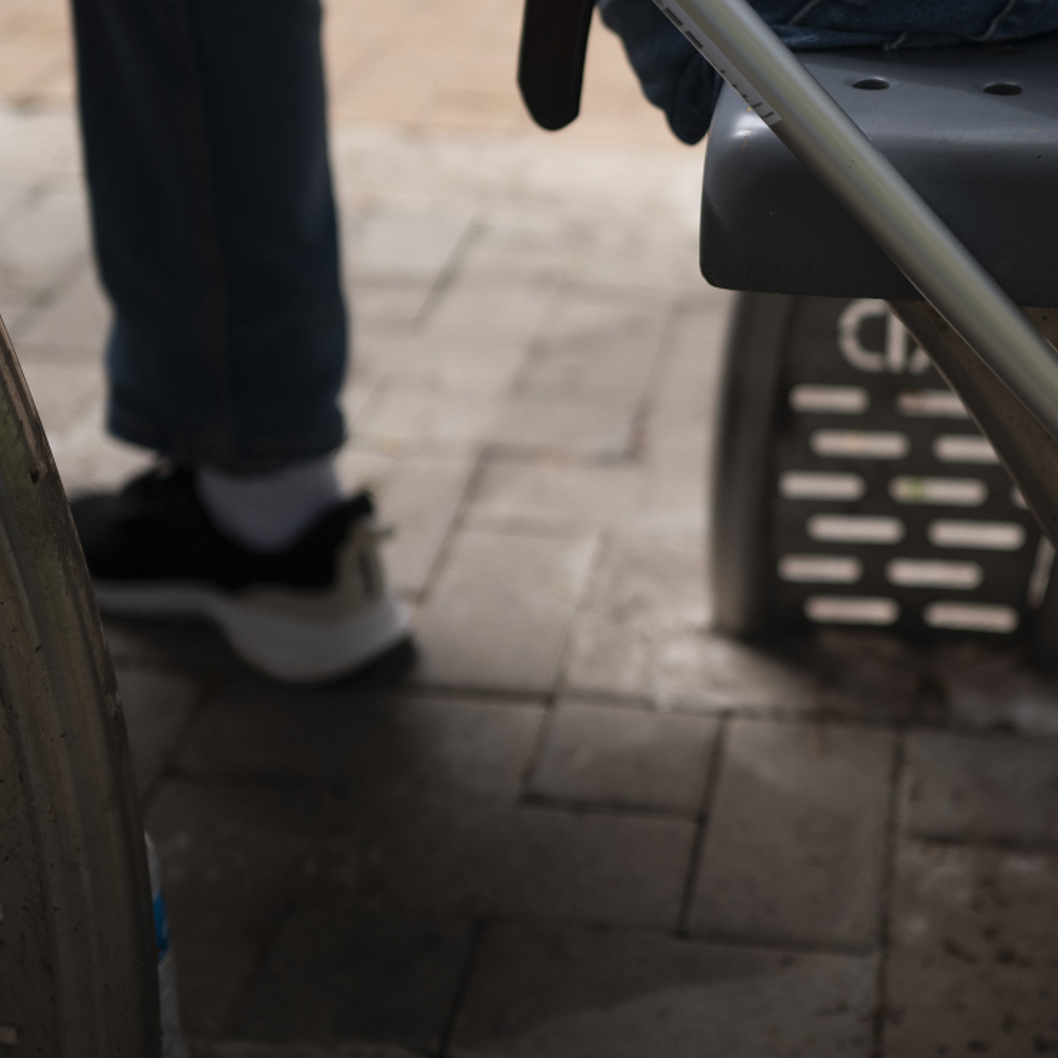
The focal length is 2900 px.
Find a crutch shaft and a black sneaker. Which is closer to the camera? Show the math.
Crutch shaft: pixel (962, 293), depth ~ 98.4 cm
Black sneaker: pixel (242, 584), depth ~ 158.1 cm
Comparison: 98.4 < 158.1
Closer: crutch shaft
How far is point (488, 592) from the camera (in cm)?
167.8
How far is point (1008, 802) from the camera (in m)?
1.50
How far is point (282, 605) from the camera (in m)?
1.57
